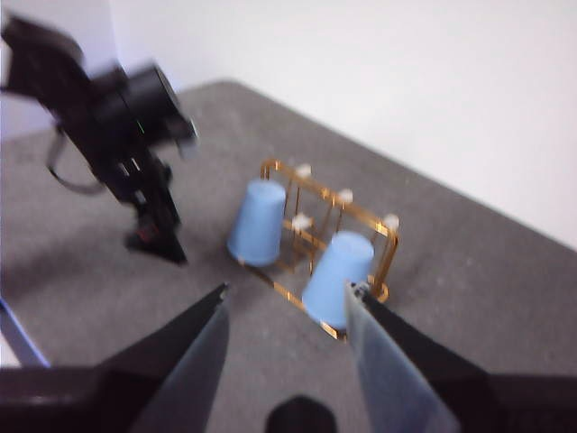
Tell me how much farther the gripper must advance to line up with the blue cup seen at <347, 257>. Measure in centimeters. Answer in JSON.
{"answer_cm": 33.0}

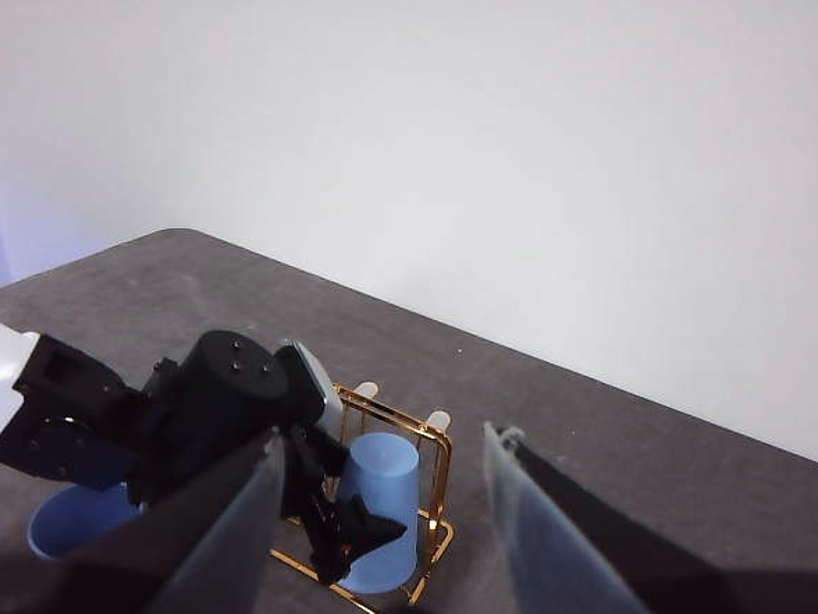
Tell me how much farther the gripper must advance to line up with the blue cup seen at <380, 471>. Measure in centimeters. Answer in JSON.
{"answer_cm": 30.1}

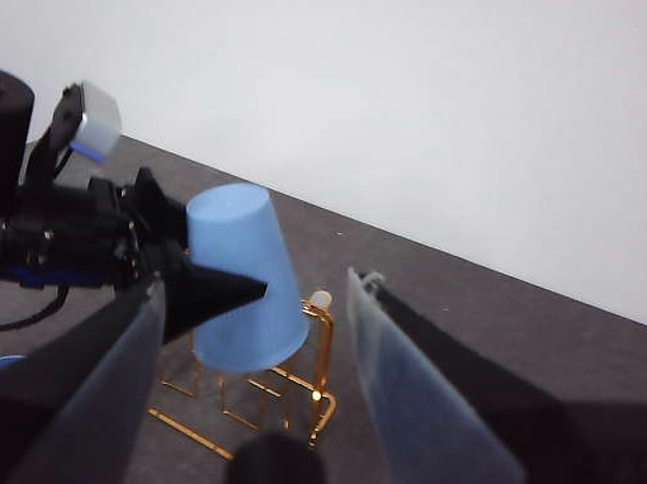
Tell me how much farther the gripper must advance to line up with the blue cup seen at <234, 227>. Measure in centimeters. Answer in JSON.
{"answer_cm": 19.3}

